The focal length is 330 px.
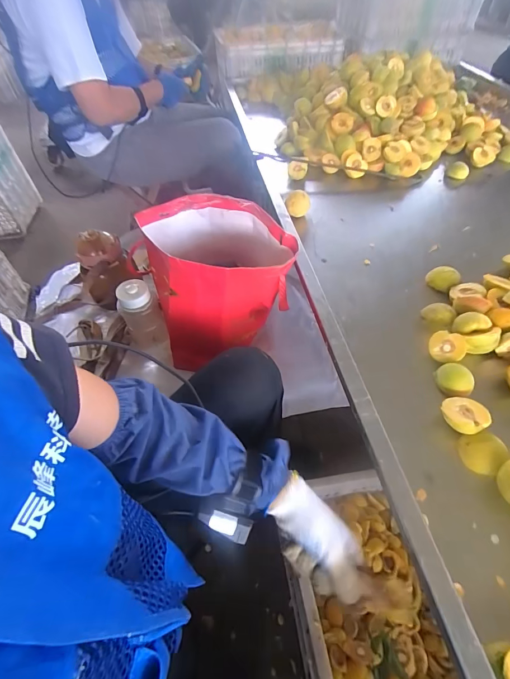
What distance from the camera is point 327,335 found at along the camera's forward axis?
1.752ft

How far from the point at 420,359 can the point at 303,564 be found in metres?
0.366

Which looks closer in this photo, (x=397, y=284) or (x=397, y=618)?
(x=397, y=618)

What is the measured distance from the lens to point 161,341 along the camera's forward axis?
702 mm

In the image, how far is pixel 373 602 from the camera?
52.2cm

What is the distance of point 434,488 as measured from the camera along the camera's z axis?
445mm

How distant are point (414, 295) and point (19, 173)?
1.561 meters

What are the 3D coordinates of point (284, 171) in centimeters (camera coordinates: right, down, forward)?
(8.1, -46.2, 92.0)

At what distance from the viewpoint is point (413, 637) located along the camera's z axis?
0.539 meters

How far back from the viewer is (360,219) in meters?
0.824

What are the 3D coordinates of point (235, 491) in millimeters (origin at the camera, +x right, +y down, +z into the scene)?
(-23, 180, 396)

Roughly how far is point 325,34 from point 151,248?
4.021 feet

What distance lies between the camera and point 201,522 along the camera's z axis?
1.307 feet

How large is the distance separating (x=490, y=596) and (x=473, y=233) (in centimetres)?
73.3

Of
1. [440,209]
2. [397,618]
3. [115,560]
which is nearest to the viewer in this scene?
[115,560]

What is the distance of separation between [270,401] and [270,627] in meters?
0.511

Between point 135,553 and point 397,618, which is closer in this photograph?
point 135,553

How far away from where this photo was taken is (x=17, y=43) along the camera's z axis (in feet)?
2.578

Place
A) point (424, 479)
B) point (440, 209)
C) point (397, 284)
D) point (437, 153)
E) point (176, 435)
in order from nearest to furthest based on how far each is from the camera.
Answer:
point (176, 435), point (424, 479), point (397, 284), point (440, 209), point (437, 153)

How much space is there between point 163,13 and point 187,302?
2.532 meters

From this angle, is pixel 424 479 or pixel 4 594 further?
pixel 424 479

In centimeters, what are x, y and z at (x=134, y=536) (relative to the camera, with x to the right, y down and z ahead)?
(-10.0, 16.4, 27.9)

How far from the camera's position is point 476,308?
0.571m
